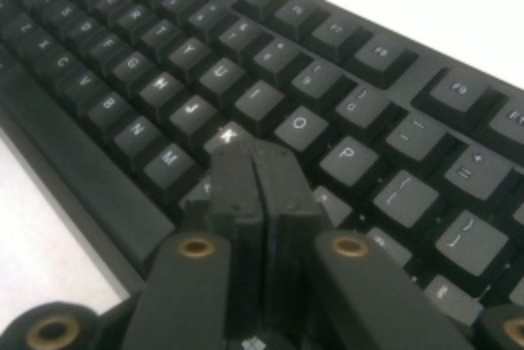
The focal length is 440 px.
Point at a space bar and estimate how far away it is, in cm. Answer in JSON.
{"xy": [121, 209], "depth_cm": 14.2}
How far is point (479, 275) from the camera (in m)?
0.106
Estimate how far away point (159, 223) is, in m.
0.135
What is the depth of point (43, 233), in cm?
16.5
